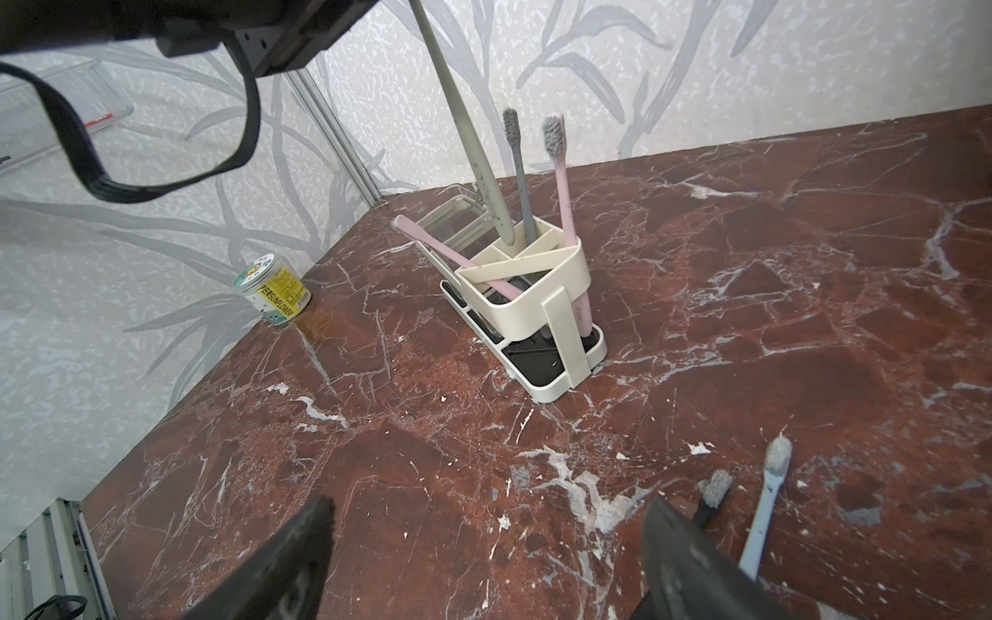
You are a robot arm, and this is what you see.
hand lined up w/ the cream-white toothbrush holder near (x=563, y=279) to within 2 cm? no
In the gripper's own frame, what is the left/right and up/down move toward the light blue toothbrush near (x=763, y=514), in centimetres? right: 15.8 / down: 9.7
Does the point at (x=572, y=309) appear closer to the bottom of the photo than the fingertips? no
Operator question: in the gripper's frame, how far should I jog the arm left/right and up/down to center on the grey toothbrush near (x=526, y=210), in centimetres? right: 3.2 / up: 3.0
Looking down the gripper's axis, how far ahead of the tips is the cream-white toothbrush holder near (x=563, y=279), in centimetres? 16.4
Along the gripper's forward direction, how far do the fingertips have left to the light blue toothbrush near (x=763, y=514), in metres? 0.068
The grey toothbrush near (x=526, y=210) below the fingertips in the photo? no
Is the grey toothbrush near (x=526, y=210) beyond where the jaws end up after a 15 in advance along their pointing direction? no
